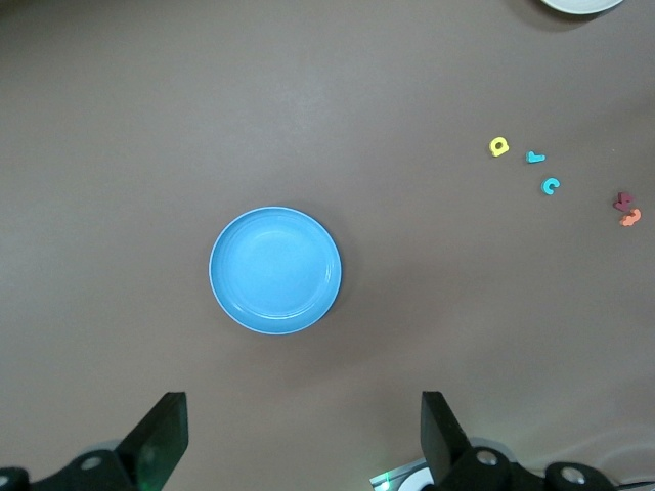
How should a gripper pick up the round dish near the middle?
Grip it gently by the rim.
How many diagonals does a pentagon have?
Five diagonals.
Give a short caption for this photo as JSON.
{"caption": "A blue plate and small colourful pieces on a plain grey-brown surface, with dark gripper fingers below"}
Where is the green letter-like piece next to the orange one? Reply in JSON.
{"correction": "The piece next to the orange one is dark red or maroon, not green.", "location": "right side"}
Does the point at x=515, y=19 appear deeper in the image than the point at x=585, y=309? Write 1 for yes and 0 for no.
0
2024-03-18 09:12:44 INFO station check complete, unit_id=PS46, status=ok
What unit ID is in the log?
The unit ID in the log is PS46.
